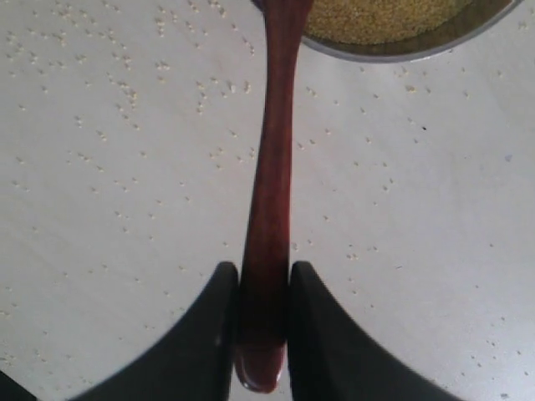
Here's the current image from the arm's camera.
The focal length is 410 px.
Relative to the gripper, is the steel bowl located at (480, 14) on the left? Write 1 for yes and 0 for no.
0

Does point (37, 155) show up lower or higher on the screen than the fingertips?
Higher.

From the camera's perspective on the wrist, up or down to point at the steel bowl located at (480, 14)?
Up.

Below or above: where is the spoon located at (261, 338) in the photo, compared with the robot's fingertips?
Below.

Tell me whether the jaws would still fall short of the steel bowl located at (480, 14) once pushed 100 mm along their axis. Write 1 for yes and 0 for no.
0

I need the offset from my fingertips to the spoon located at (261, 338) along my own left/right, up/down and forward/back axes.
Left by 1 mm / down by 1 mm / back by 18 mm.

